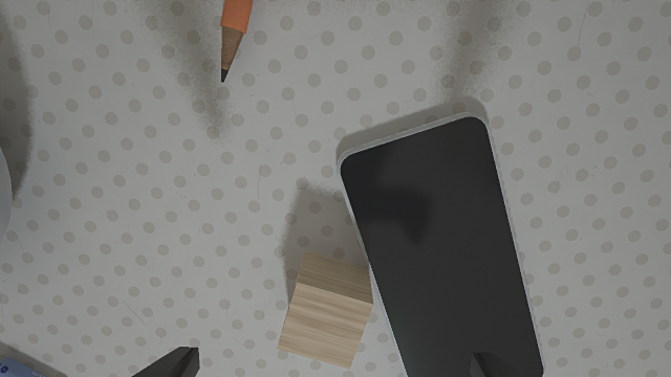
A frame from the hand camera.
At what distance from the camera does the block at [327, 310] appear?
6.5 inches
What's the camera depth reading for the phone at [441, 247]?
7.3 inches
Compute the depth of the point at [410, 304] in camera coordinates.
7.6 inches
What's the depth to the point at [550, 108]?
7.0 inches
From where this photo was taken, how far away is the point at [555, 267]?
7.7 inches
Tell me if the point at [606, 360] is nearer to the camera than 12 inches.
Yep
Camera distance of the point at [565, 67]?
6.8 inches
